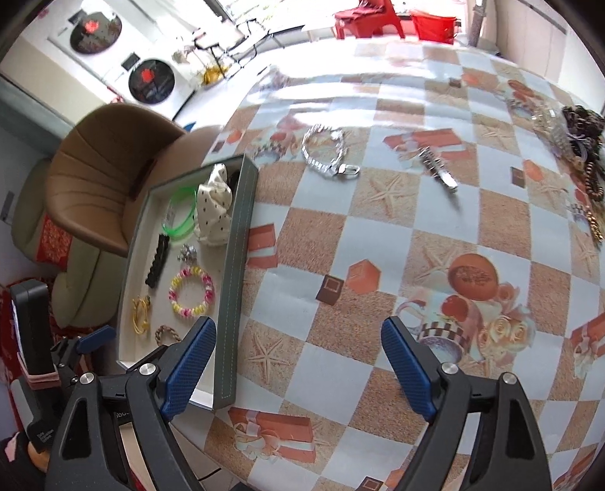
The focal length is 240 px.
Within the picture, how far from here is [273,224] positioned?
266 mm

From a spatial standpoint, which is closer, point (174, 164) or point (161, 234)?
point (161, 234)

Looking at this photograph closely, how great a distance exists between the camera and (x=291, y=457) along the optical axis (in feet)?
0.540

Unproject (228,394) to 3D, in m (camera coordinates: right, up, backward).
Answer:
(-0.075, -0.150, -0.199)

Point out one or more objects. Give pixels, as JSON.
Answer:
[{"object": "silver chain bracelet", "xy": [327, 153]}]

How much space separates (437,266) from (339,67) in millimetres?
363

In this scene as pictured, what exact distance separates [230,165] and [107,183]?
764 mm

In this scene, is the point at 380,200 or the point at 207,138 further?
the point at 207,138

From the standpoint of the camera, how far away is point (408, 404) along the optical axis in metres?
0.155

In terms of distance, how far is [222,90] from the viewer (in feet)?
5.477

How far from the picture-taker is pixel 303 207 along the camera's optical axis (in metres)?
0.259

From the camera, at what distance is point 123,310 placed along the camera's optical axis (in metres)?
0.278

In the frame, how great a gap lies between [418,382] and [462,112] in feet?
1.060

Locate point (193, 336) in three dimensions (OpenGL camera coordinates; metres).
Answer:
(-0.047, -0.039, -0.089)

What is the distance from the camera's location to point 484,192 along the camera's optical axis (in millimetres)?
189

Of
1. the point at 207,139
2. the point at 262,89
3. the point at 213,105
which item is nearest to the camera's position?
the point at 262,89

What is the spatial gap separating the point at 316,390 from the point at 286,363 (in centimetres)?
3.8

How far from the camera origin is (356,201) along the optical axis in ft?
0.780
